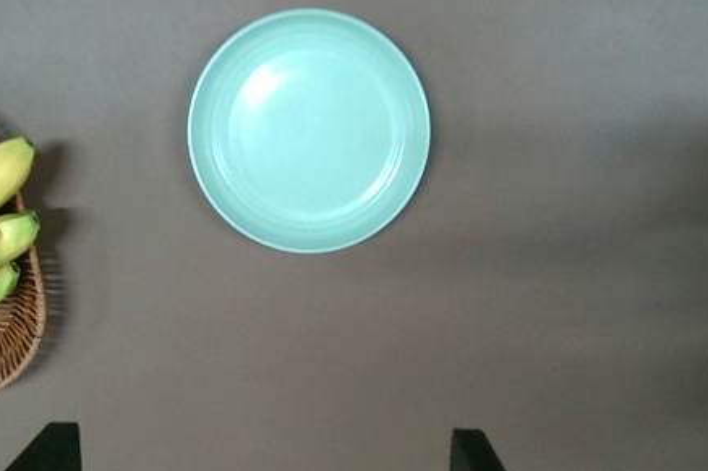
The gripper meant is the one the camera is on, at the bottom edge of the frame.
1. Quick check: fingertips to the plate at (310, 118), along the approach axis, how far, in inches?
About 14.8 in.
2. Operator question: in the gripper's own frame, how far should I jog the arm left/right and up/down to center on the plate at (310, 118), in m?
Shift 0.013 m right and 0.121 m up.
